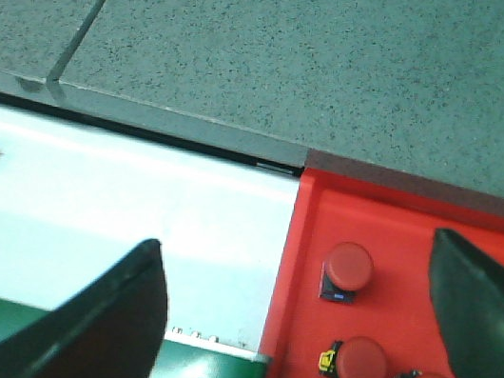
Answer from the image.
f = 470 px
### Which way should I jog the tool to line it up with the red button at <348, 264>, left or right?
Right.

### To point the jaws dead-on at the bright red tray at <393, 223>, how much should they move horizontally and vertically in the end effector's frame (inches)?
3.7 in to the right, 6.8 in down.

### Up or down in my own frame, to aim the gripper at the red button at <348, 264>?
Down.

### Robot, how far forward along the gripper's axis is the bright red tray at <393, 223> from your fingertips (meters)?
About 0.316 m.

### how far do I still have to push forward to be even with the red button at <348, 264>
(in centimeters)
About 21.5 cm.

